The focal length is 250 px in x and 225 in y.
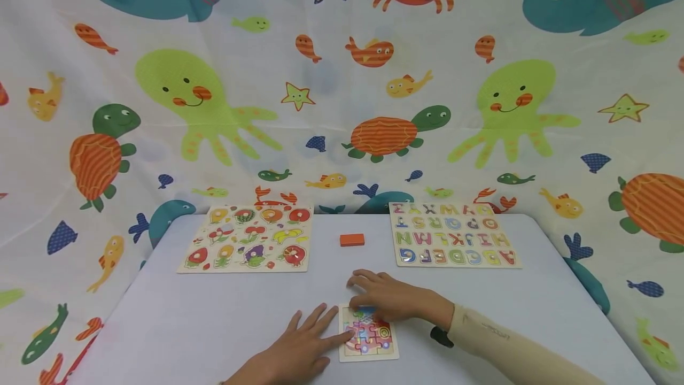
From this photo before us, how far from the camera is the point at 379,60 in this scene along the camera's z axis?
0.433 m

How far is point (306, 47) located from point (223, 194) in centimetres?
47.2

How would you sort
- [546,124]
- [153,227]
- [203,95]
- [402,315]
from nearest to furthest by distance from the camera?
1. [402,315]
2. [203,95]
3. [546,124]
4. [153,227]

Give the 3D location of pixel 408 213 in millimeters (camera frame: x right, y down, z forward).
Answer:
(170, 64, 703)

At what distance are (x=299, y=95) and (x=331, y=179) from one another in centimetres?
24.3

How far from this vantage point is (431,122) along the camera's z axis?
534mm

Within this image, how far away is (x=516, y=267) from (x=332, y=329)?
445mm

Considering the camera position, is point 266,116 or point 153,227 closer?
point 266,116

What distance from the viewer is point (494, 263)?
0.590 metres

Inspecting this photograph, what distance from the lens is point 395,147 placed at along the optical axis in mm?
581

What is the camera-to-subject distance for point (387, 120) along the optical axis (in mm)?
531

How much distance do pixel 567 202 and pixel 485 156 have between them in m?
0.225

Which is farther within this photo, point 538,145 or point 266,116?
point 538,145

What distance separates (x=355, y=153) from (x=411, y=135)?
0.439ft

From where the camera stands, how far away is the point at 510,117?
522 millimetres

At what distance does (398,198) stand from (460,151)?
21.9cm

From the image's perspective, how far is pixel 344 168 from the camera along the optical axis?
621mm

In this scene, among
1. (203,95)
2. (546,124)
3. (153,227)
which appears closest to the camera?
(203,95)

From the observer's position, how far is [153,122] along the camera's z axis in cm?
50.1

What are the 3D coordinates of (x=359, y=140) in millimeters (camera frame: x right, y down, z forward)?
(25, -131, 561)

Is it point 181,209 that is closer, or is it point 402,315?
point 402,315

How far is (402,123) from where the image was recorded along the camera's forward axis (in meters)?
0.538

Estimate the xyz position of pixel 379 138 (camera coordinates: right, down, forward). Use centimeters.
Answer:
(7.0, -13.8, 56.3)
